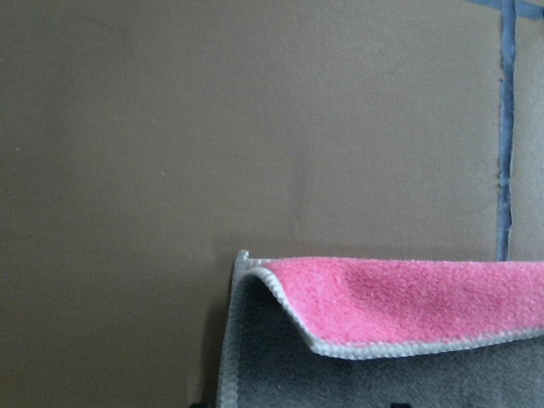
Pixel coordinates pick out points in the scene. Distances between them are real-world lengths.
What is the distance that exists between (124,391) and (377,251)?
4.92 inches

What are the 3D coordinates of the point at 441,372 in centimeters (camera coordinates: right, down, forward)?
(7.8, 7.7, 18.3)

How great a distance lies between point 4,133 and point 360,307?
16.3cm

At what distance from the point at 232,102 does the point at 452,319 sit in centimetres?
13.6

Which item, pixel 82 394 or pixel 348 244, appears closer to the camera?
pixel 82 394

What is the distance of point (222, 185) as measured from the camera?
7.03 inches

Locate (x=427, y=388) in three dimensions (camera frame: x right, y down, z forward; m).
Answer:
(0.071, 0.084, 0.181)

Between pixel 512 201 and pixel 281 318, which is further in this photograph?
pixel 512 201

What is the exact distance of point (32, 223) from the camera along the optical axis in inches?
6.36

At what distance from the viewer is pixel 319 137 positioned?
0.626ft

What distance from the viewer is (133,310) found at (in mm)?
164

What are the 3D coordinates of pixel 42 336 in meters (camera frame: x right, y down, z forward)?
(-0.091, 0.052, 0.156)

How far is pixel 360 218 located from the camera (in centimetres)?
18.8

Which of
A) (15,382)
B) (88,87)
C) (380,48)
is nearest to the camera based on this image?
(15,382)

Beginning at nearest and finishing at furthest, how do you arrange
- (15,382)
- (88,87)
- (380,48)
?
1. (15,382)
2. (88,87)
3. (380,48)

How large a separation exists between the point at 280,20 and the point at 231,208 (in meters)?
0.098

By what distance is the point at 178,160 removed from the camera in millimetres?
177

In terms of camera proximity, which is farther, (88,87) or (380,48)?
(380,48)

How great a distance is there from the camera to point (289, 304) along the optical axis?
148mm

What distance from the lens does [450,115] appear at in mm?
208

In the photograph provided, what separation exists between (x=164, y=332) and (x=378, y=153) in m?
0.129

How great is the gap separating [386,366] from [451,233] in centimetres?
7.3

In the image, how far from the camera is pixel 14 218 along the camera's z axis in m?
0.160
